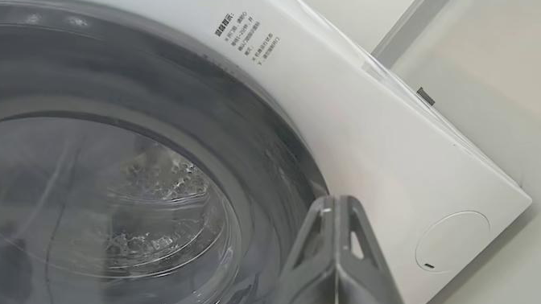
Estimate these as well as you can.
- distance camera the spot at (238, 303)
Roughly is fine.
- 485 mm
- How much distance separates the camera from the spot at (489, 182)? Roughly is fine.
- 475 mm
- depth of the spot at (33, 154)
Roughly is fine.
- 437 mm
- How far off is the spot at (455, 86) from whoever took this picture? Roughly is fine.
- 848 mm
- please estimate depth for the spot at (198, 251)
Roughly is fine.
- 507 mm
- How much is the distance from the spot at (238, 303) to the spot at (198, 251)? Roughly is fine.
- 81 mm
